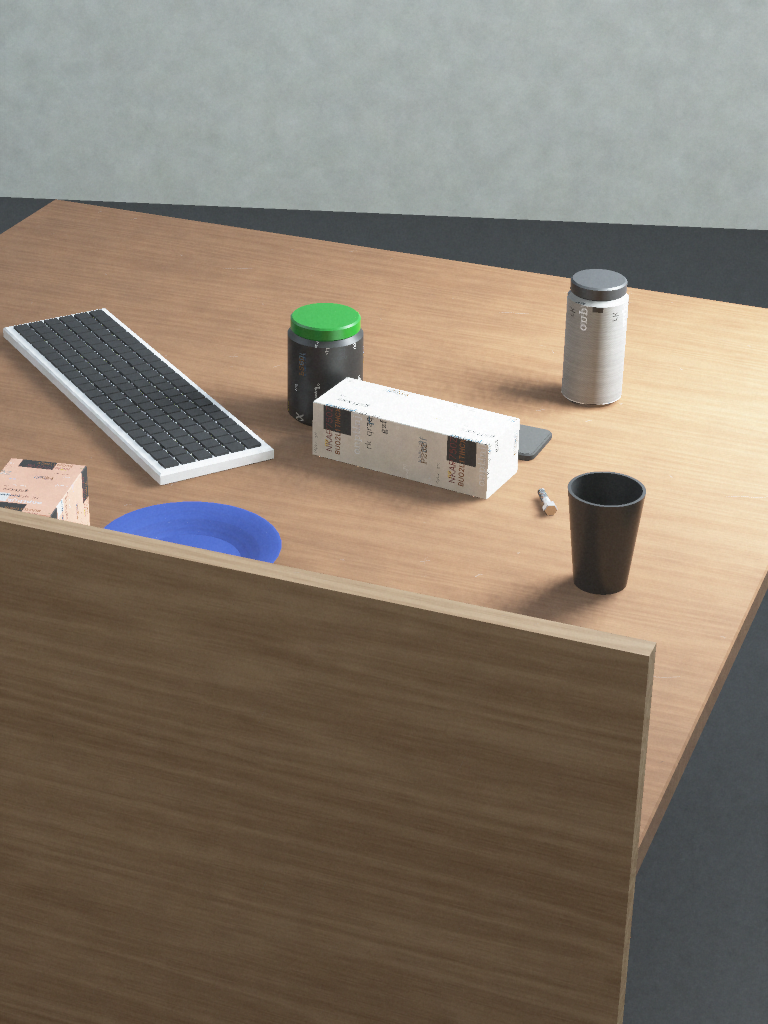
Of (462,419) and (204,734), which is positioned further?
(462,419)

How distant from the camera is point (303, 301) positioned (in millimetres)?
2608

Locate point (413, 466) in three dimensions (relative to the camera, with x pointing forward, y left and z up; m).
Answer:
(2.175, -0.030, 0.047)

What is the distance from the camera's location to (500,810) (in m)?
1.587

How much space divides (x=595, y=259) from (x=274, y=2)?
100.7 centimetres

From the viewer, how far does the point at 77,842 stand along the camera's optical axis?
176.1 cm

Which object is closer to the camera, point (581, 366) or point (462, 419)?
point (462, 419)

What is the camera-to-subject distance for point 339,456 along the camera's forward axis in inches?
87.26

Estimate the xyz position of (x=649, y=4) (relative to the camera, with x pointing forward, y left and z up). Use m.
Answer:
(5.134, -0.641, 1.225)

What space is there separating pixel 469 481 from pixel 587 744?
0.651 meters

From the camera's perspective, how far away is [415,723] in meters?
1.580

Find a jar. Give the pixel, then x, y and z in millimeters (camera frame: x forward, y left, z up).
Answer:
(595,338), at (2304, -229, 188)

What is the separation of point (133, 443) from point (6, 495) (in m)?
0.487

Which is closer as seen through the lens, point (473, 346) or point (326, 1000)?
point (326, 1000)

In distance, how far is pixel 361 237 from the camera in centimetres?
527.9

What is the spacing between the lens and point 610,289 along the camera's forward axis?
2.283 meters

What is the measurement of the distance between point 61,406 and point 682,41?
3208mm

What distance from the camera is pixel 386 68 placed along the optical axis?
526.0 centimetres
